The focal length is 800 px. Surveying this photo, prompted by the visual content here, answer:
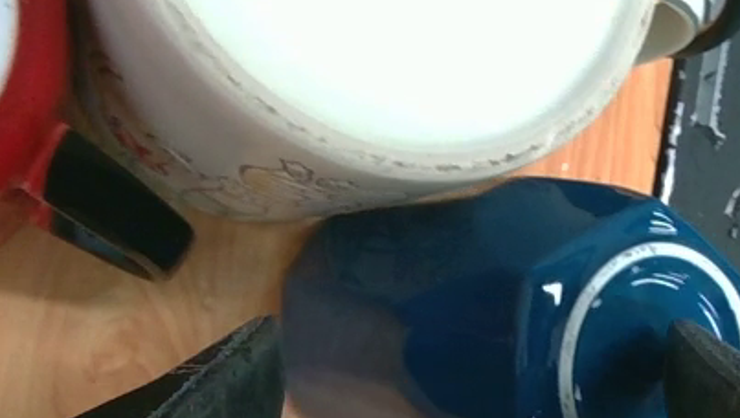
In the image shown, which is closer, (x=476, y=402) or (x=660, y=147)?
(x=476, y=402)

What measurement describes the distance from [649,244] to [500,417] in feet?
0.14

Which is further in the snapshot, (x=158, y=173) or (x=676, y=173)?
(x=676, y=173)

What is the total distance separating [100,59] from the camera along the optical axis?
15.1 cm

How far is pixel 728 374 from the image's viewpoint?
10.7 centimetres

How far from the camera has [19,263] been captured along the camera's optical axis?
0.21 m

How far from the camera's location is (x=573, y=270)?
13.4 centimetres

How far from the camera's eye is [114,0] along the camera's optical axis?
12.4 centimetres

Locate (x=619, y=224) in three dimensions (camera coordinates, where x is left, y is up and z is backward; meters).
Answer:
(-0.046, -0.003, -0.141)

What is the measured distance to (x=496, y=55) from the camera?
0.13m

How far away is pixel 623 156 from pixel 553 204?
13.9 cm

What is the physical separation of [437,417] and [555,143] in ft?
0.18

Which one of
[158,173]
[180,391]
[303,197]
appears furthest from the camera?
[158,173]

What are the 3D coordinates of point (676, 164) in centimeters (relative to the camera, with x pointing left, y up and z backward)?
(-11.4, 1.7, -28.5)

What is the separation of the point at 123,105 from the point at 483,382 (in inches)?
3.37

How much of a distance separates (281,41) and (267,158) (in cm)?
2.3

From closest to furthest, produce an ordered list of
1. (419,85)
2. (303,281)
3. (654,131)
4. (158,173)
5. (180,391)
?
(180,391)
(419,85)
(158,173)
(303,281)
(654,131)

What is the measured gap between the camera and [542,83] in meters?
0.14

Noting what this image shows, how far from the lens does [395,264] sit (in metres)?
0.17

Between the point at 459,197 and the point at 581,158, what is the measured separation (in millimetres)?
114

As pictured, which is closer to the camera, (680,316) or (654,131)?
(680,316)

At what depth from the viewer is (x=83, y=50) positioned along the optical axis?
158 millimetres

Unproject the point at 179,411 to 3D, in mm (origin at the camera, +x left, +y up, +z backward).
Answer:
(23, -25, -100)
